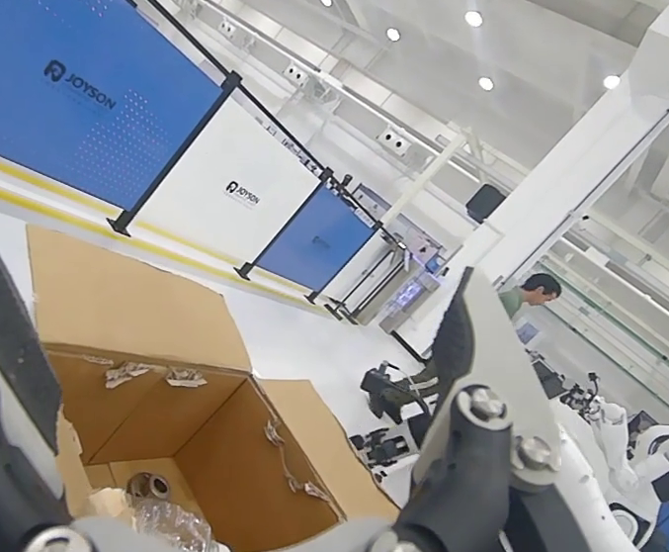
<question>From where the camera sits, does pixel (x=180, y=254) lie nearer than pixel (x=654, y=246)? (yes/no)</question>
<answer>Yes.</answer>
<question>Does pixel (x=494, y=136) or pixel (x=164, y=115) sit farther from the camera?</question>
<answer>pixel (x=494, y=136)</answer>
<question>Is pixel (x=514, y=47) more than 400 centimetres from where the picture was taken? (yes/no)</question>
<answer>Yes.</answer>
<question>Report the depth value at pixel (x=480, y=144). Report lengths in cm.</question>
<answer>869</answer>
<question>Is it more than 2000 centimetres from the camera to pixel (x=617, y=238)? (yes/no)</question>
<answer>No.</answer>
